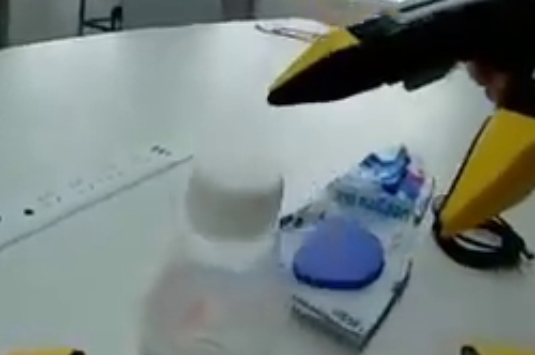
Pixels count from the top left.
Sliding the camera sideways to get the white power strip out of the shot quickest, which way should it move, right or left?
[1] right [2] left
[1] right
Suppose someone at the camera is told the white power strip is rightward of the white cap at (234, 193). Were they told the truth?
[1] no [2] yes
[1] no
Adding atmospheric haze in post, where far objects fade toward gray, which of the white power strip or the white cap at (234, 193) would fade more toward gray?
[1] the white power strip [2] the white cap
[1] the white power strip
